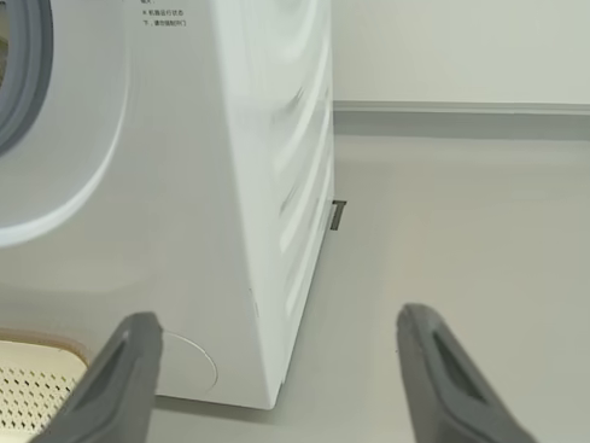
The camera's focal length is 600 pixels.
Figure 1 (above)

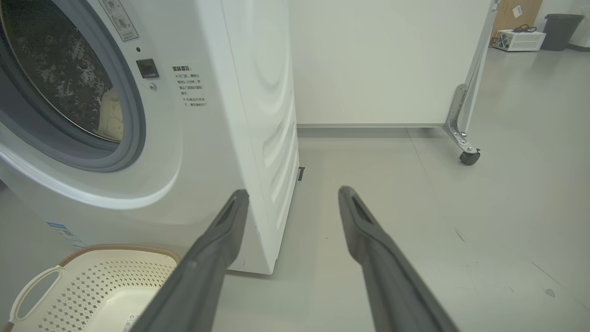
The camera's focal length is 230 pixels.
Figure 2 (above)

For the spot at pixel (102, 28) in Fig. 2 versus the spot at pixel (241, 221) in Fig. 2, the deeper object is the spot at pixel (102, 28) in Fig. 2.
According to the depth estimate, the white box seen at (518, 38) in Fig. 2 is 211.0 cm from the camera.
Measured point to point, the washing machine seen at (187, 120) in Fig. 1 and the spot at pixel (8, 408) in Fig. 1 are 41.5 cm apart.
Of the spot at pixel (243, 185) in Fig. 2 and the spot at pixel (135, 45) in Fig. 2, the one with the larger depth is the spot at pixel (243, 185) in Fig. 2.
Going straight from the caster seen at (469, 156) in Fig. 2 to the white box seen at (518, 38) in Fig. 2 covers 236.9 cm.
